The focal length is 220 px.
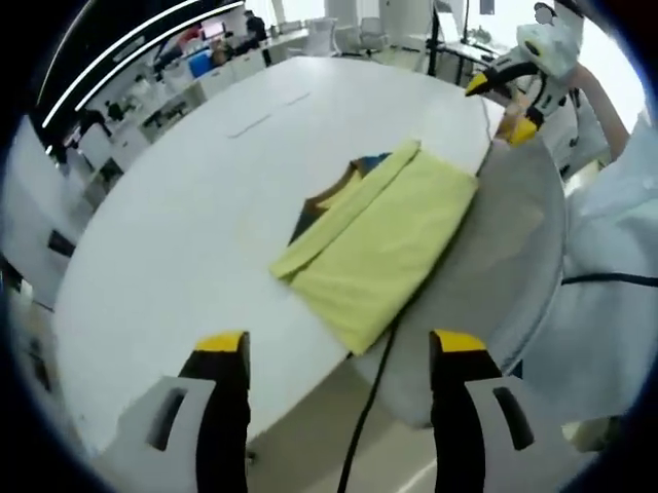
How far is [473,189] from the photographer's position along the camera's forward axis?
1.097 feet

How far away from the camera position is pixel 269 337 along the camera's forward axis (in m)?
0.265

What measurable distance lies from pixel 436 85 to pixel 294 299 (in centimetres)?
83.2

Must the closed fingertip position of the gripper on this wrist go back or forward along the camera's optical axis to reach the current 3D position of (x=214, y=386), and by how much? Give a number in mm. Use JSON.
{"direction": "back", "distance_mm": 69}

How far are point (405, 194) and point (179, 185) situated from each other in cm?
55.8

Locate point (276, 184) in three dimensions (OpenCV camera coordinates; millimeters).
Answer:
(-119, -110, 400)

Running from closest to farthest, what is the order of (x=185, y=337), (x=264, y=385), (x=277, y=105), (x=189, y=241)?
(x=264, y=385) < (x=185, y=337) < (x=189, y=241) < (x=277, y=105)

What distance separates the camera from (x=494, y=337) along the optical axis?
8.75 inches

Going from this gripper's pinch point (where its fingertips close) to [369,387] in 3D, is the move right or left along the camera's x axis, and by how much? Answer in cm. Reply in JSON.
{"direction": "right", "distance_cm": 4.2}

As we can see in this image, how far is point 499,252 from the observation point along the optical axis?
28.1 cm

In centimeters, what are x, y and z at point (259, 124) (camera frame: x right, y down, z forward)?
(-22.6, -33.8, 53.9)

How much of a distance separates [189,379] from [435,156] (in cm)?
47.7

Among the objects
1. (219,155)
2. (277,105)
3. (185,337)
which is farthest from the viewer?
(277,105)

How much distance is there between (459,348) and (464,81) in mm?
2349

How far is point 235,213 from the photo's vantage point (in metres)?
0.379

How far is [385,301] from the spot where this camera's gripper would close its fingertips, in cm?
15.4

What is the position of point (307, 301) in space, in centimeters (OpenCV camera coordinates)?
(-3.9, 8.0, 28.1)

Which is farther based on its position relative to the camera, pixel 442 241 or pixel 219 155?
pixel 219 155

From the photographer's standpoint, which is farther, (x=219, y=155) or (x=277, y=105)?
(x=277, y=105)

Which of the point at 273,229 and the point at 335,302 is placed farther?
the point at 273,229

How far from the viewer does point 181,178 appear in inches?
18.84

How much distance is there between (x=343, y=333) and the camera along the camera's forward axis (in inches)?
9.85

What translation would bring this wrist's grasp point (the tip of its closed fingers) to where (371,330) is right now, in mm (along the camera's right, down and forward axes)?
(44, 57, 122)

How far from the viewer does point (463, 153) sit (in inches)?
15.51

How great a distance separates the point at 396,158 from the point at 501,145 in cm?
32.5

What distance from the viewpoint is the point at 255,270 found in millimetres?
316

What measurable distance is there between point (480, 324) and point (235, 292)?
35.9cm
